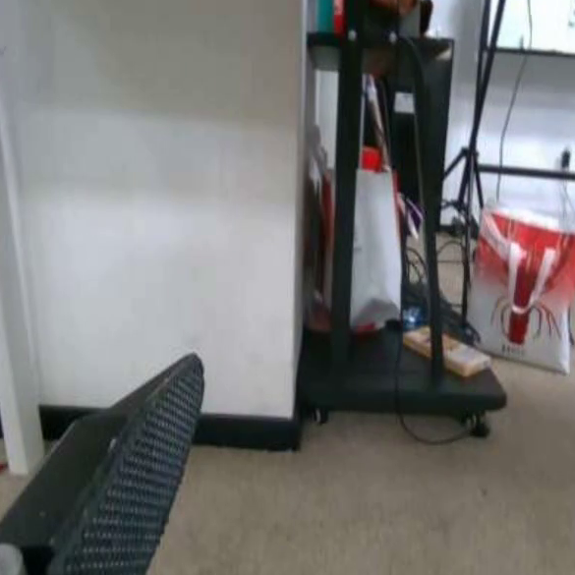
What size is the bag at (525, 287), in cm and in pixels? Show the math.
True span ≈ 26.1 cm
Edge pixels: (472, 277), (574, 297)
Span in the image = √((574 - 472)² + (297 - 277)²) = 104 px
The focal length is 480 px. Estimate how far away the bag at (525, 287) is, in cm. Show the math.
Distance from the camera = focal length × true span / span in the image = 480 × 26.1 / 104 = 120.5 cm
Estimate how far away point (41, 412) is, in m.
0.831
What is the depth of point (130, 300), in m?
0.803
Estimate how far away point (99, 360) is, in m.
0.824
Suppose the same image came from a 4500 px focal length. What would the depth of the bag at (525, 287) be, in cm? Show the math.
Distance from the camera = focal length × true span / span in the image = 4500 × 26.1 / 104 = 1129.3 cm
